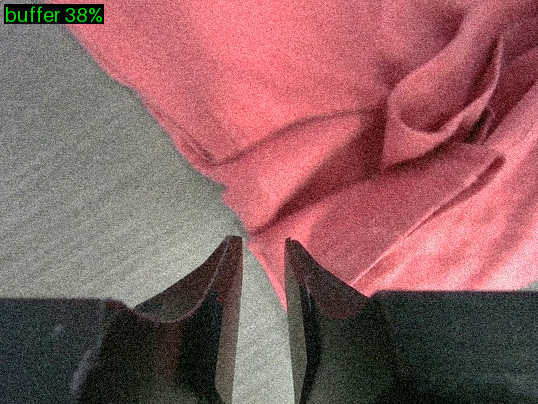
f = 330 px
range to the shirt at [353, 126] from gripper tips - 0.081 m
